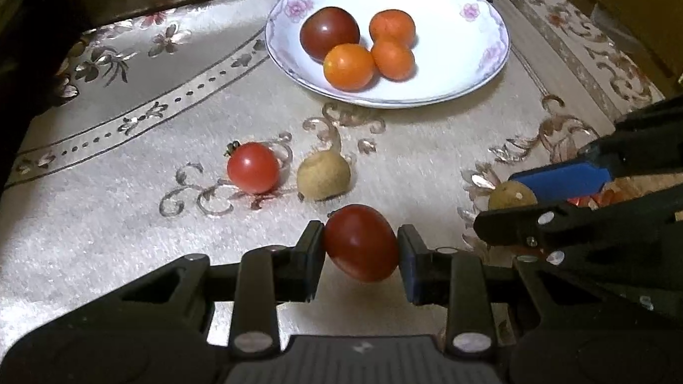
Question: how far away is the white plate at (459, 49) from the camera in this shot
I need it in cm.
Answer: Around 28.3 cm.

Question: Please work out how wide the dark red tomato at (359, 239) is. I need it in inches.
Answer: Around 1.0 in.

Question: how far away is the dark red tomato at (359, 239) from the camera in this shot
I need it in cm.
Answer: Around 13.6 cm.

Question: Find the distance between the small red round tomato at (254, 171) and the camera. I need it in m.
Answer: Around 0.197 m.

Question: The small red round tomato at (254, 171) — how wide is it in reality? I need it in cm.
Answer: Around 3.0 cm.

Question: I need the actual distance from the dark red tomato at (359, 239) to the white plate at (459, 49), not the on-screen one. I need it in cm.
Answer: Around 20.0 cm.

